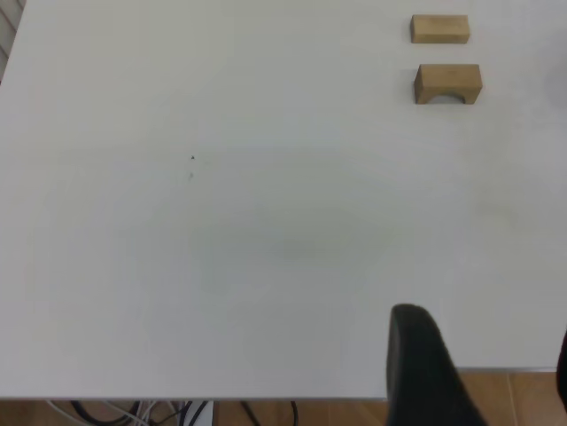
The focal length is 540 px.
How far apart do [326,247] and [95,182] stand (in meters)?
0.243

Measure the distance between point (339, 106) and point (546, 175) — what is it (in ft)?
0.729

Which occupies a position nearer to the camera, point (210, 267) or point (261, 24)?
point (210, 267)

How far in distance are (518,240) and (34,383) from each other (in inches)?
17.69

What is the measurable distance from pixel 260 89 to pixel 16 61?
284mm

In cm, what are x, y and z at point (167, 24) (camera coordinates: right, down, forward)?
(-14.5, -23.4, 65.5)

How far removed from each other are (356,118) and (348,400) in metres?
0.294

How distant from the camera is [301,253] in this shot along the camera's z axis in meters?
0.512

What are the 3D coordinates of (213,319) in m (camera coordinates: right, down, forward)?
(-0.067, 0.089, 0.482)

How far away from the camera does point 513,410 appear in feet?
4.329

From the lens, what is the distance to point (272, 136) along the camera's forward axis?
22.72 inches

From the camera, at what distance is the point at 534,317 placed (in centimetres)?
48.1

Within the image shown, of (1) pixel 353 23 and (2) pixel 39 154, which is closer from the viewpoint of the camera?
(2) pixel 39 154

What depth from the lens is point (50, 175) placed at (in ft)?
1.820

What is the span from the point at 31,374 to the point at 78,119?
0.886 ft

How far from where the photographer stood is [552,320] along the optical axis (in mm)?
480

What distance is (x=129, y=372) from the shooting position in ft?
1.514

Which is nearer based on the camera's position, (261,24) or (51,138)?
(51,138)

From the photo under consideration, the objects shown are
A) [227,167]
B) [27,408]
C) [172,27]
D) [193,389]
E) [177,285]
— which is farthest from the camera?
[27,408]

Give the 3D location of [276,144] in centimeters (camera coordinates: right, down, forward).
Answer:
(-1.3, -7.9, 57.2)

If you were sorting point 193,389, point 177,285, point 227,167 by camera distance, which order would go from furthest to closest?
1. point 227,167
2. point 177,285
3. point 193,389

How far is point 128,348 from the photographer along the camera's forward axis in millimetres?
471

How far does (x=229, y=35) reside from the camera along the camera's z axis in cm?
64.6
